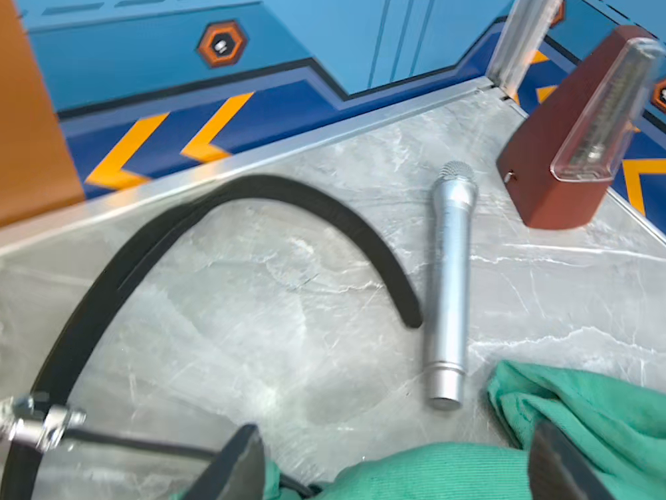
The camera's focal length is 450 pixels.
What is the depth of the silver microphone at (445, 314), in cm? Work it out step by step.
Actual span ≈ 22.5 cm
Opposite edges: (439, 408), (456, 161)
Apparent span = √((456 - 439)² + (408 - 161)²) = 248 px
Depth = focal length · actual span / apparent span = 450 · 22.5 / 248 = 40.8 cm
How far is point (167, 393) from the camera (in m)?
0.312
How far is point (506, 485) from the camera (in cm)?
24.5
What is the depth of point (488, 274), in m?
0.450
